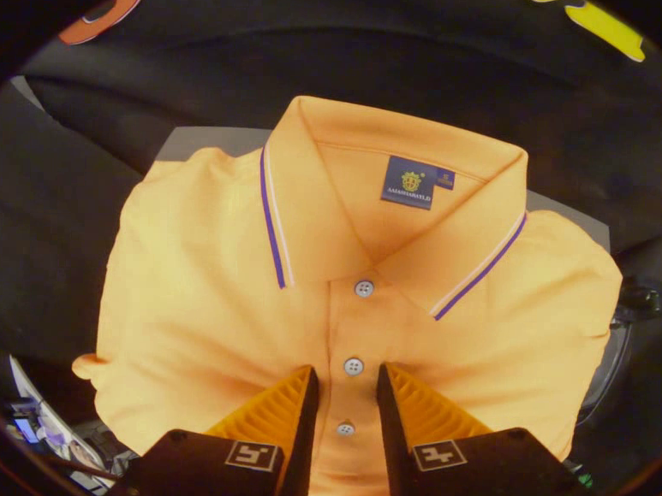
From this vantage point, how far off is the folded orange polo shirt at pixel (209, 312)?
12.8 cm, roughly.

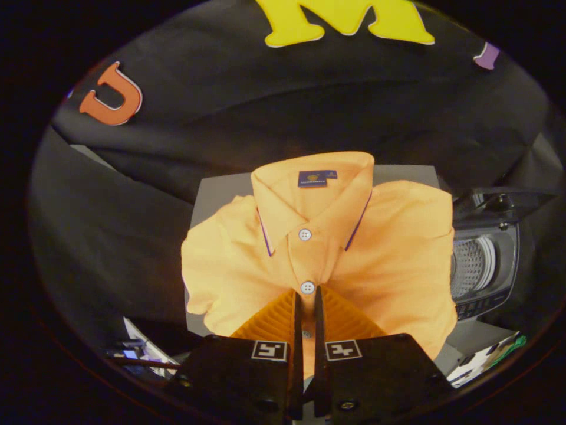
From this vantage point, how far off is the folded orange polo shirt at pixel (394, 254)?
14.7 cm, roughly.

